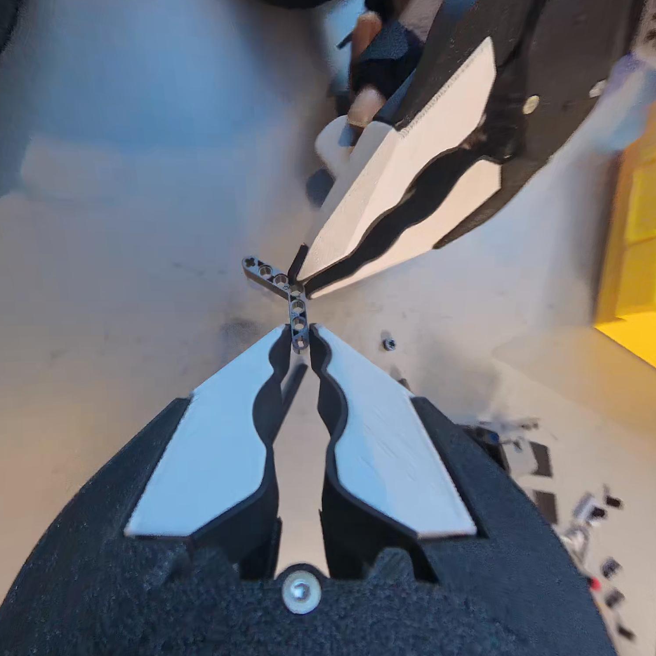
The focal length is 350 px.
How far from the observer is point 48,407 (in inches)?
5.56

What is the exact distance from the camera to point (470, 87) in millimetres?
137

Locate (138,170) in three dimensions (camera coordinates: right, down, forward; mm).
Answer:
(-95, -77, 178)

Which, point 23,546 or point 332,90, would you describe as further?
point 332,90

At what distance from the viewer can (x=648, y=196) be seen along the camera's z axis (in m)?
0.297

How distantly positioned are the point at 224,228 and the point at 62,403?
11.4cm

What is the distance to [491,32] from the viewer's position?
5.10 inches

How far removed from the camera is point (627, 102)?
0.386m

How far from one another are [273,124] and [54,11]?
11.1 cm

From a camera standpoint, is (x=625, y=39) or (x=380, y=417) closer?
(x=380, y=417)

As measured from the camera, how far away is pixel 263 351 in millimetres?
113

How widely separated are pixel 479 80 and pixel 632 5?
0.069m

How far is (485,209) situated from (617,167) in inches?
10.71

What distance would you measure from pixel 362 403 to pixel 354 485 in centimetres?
2.6

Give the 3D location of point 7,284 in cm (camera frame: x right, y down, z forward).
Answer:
(-13.7, -1.8, 14.5)

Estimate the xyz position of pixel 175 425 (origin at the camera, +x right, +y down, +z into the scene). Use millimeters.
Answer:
(-37, 24, 82)

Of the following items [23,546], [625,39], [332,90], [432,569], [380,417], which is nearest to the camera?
[432,569]

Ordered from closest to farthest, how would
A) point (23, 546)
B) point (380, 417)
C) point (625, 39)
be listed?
point (380, 417)
point (23, 546)
point (625, 39)

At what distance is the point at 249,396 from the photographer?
92 millimetres

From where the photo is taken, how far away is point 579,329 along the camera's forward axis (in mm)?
297

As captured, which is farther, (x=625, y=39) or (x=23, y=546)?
(x=625, y=39)

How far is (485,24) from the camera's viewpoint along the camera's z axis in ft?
0.415

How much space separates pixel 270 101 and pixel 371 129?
11.1 centimetres
